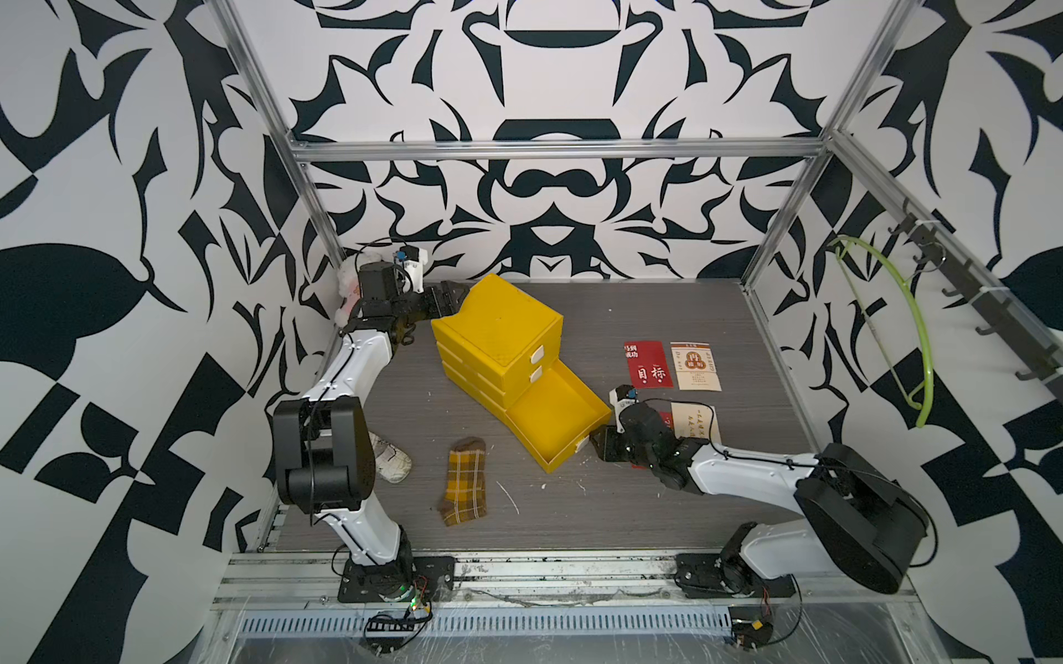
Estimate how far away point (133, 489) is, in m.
0.583
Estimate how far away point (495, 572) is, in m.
0.768
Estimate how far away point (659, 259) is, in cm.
121.4
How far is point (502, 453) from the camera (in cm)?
91.0
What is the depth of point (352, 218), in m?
1.094
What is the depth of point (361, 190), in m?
1.032
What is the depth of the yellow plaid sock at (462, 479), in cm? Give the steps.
Real size ~ 16.9 cm
Edge pixels: (461, 437), (464, 521)
Size in pixels = sqrt((464 - 461)**2 + (521 - 437)**2) = 84 px
Focal length ~ 420 px
Depth = focal length * real size / size in pixels = 420 * 16.9 / 84 = 84.5 cm
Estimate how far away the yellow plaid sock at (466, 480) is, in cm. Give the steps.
Real size ~ 8.4 cm
Edge pixels: (446, 481), (487, 480)
Size in pixels = sqrt((487 - 446)**2 + (481 - 480)**2) = 41 px
Depth = focal length * real size / size in pixels = 420 * 8.4 / 41 = 86.0 cm
